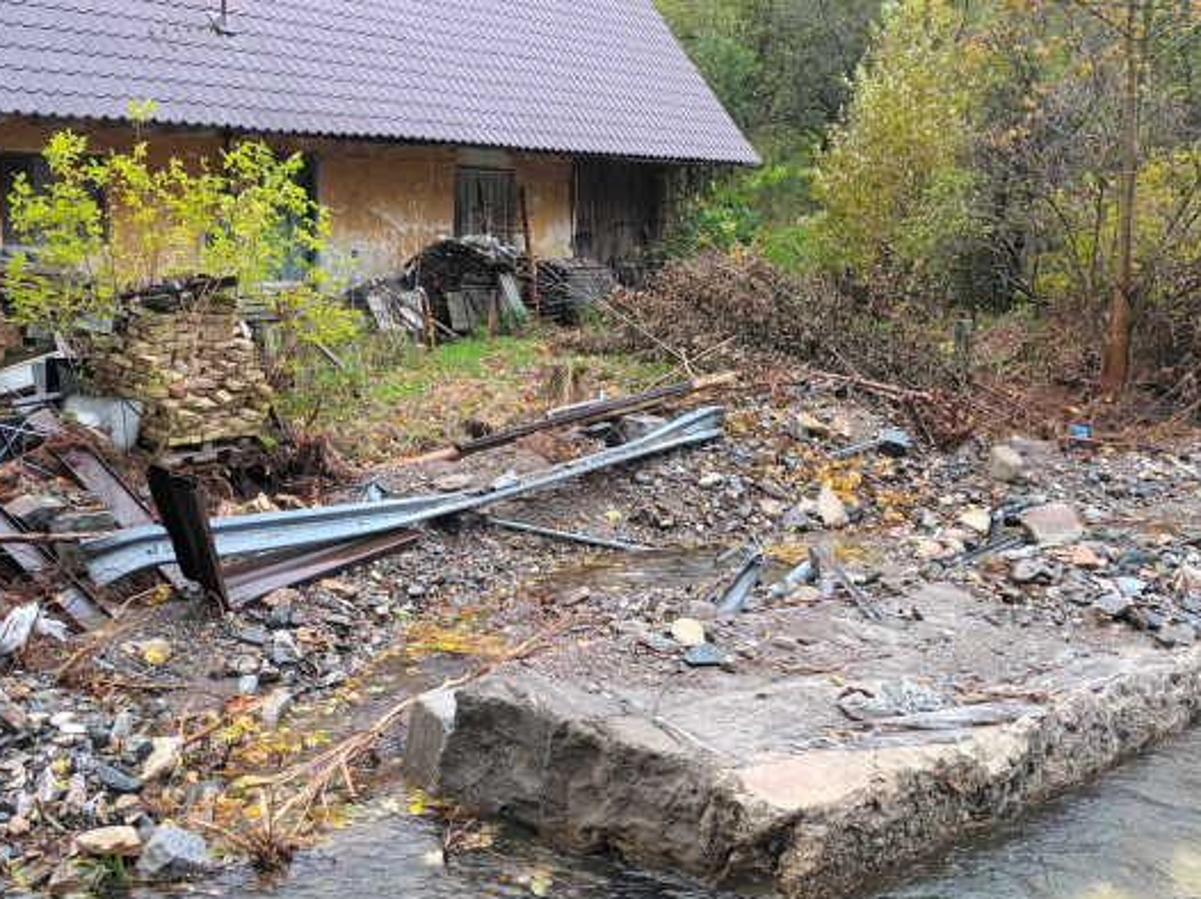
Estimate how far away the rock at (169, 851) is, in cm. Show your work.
Endpoints: (136, 860), (211, 860)
Physical span ≈ 28.0 cm
Apparent span = 211 - 136 = 75 px
Focal length ≈ 1200 px
Distance = focal length * physical span / apparent span = 1200 * 28.0 / 75 = 448.0 cm
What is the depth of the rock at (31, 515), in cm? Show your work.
Endpoints: (4, 505), (66, 509)
Physical span ≈ 37.6 cm
Apparent span = sqrt((66 - 4)^2 + (509 - 505)^2) = 62 px
Distance = focal length * physical span / apparent span = 1200 * 37.6 / 62 = 727.7 cm
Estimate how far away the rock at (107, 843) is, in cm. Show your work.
Endpoints: (72, 842), (143, 842)
Physical span ≈ 26.5 cm
Apparent span = 143 - 72 = 71 px
Distance = focal length * physical span / apparent span = 1200 * 26.5 / 71 = 447.9 cm
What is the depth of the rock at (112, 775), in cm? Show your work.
Endpoints: (83, 763), (138, 791)
Physical span ≈ 25.7 cm
Apparent span = sqrt((138 - 83)^2 + (791 - 763)^2) = 62 px
Distance = focal length * physical span / apparent span = 1200 * 25.7 / 62 = 497.4 cm
